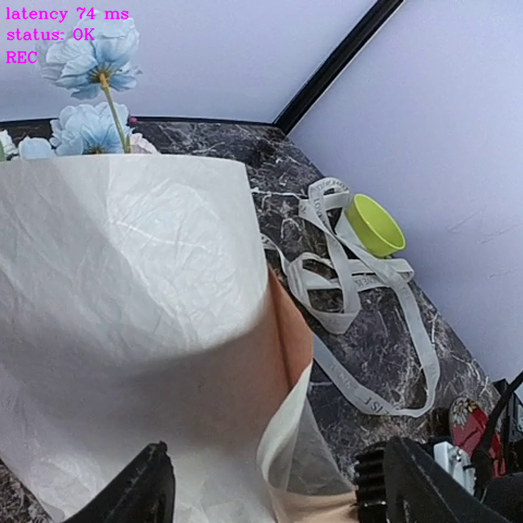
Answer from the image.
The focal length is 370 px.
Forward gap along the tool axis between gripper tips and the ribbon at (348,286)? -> Approximately 0.354m.
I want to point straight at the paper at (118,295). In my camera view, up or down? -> Up.
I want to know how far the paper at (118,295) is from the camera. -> Approximately 0.136m.
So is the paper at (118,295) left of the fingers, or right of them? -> Left.
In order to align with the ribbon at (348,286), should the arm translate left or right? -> Right.
